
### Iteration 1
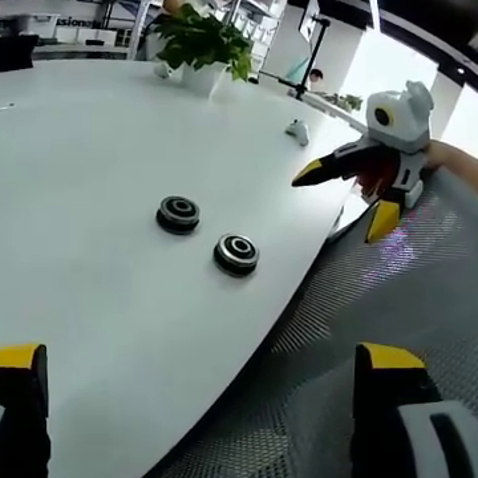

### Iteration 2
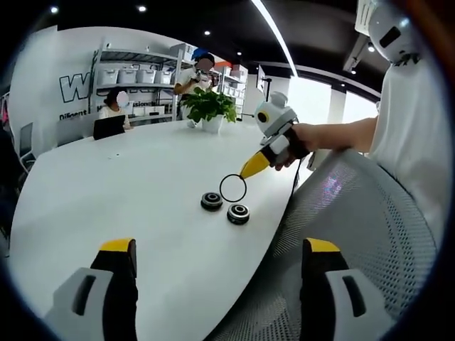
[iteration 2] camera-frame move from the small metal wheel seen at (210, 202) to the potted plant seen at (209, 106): 0.070 meters left, 0.483 meters up and 0.592 meters forward
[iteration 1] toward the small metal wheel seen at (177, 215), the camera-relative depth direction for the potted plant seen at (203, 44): closer
